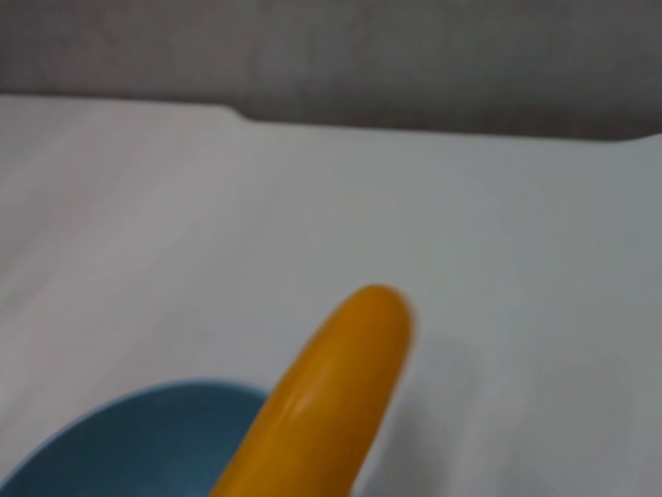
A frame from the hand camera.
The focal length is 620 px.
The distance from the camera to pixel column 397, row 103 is 55.2 cm.
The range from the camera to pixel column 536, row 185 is 45.4 cm.
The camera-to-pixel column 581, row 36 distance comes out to 43.9 cm.
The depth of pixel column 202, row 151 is 55.7 cm.
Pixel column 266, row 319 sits 39.3 cm from the camera.
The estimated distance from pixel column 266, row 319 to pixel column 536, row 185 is 21.7 cm.
